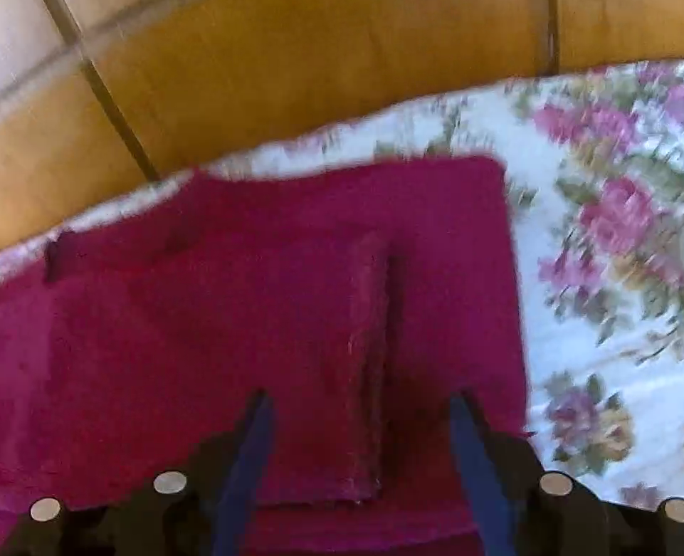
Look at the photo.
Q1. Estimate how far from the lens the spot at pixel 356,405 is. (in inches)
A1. 5 inches

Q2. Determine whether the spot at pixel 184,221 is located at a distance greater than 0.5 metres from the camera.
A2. no

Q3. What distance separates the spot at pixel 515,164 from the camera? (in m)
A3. 0.22 metres

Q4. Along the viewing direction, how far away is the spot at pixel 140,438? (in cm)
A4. 15 centimetres

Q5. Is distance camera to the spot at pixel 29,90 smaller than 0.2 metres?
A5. no

